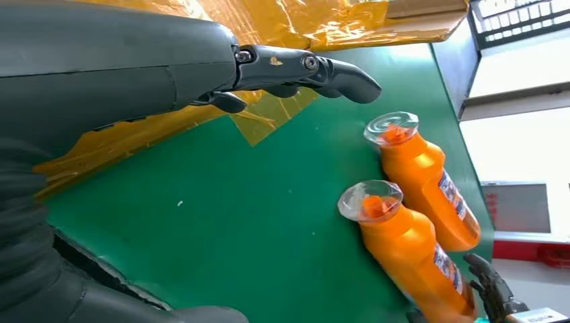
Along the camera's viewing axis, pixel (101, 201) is 10.8 centimetres out.
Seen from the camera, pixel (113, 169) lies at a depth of 11.2 centimetres.
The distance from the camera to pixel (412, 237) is 21.3 centimetres.
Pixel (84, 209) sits 10.4 centimetres from the camera.
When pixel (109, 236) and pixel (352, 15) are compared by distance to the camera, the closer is pixel (109, 236).
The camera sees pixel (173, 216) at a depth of 12.6 centimetres.
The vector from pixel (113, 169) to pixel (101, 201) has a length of 1.3 centimetres.
